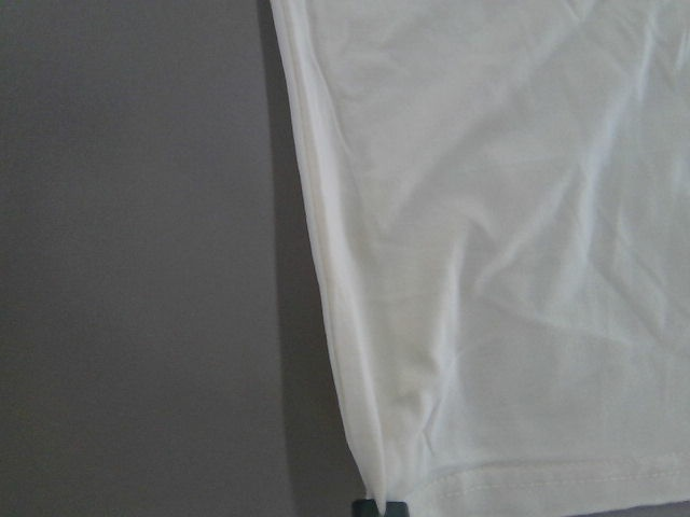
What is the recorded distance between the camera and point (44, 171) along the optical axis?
0.18 meters

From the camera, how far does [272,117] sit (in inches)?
7.63

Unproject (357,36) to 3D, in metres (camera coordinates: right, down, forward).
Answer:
(0.005, -0.090, 0.199)

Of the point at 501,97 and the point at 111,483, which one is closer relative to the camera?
the point at 111,483

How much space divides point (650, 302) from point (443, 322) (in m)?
0.09

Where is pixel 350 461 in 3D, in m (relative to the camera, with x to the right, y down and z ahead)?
(0.002, 0.075, 0.187)

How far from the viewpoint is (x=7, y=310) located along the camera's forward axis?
0.18 meters

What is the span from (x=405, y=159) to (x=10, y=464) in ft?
0.59

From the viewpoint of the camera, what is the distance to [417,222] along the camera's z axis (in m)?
0.20

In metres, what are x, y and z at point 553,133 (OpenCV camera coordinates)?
(0.085, -0.053, 0.205)

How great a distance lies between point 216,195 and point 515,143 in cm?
12.1

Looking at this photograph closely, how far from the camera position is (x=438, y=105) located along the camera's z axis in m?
0.20

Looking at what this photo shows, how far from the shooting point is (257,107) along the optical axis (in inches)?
7.61

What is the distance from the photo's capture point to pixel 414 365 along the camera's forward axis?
0.613 ft

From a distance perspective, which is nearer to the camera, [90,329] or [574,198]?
[90,329]

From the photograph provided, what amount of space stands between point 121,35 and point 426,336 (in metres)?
0.16

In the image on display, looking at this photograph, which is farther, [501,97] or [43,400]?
[501,97]

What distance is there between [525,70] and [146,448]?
0.21 metres

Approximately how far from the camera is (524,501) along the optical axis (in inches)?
7.59

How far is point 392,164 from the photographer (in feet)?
0.65
